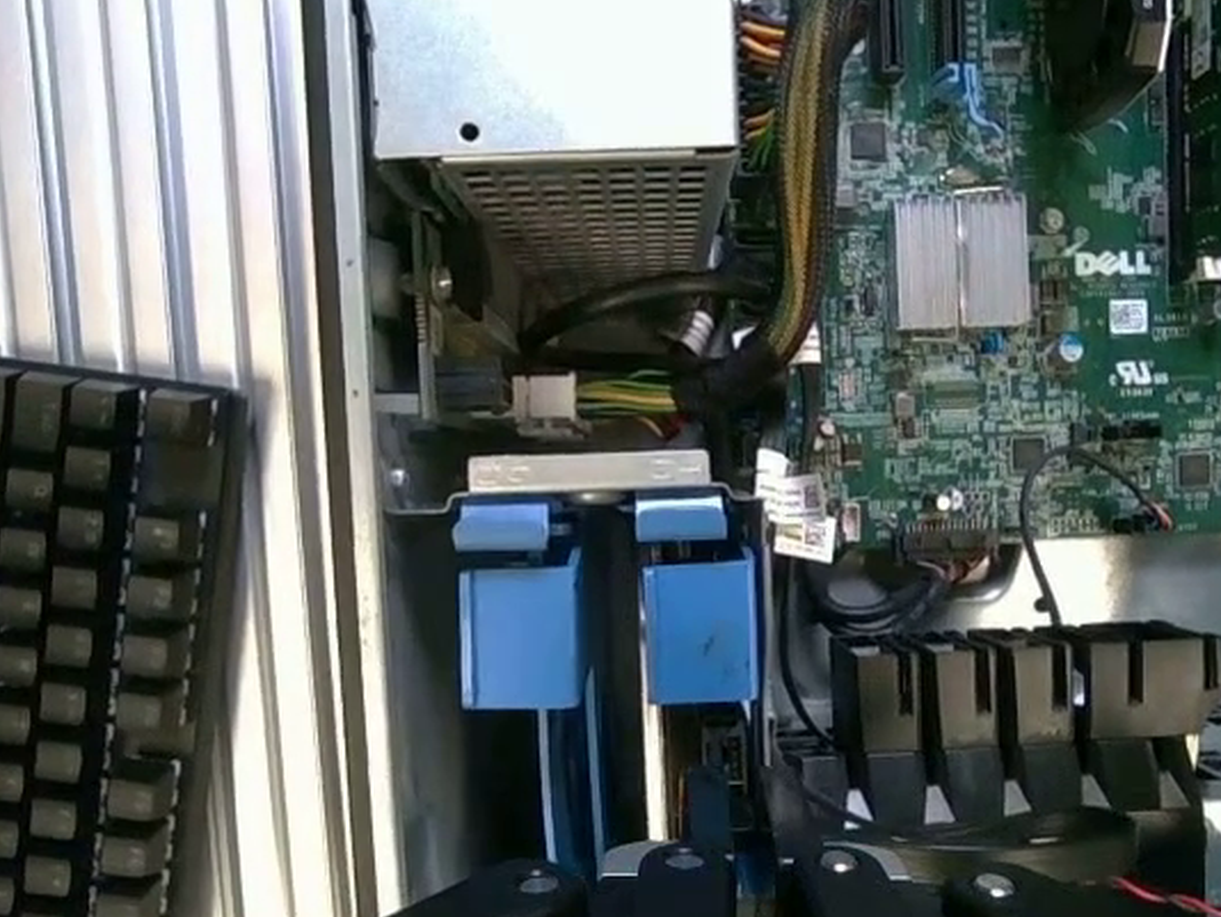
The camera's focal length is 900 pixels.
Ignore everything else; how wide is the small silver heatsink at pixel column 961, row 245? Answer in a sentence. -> The physical width of the small silver heatsink at pixel column 961, row 245 comes out to 1.7 inches.
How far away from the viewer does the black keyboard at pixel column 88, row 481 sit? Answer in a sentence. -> The camera is separated from the black keyboard at pixel column 88, row 481 by 11.3 inches.
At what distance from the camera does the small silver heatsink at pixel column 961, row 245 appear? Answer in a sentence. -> Seen from the camera, the small silver heatsink at pixel column 961, row 245 lies at a depth of 11.6 inches.
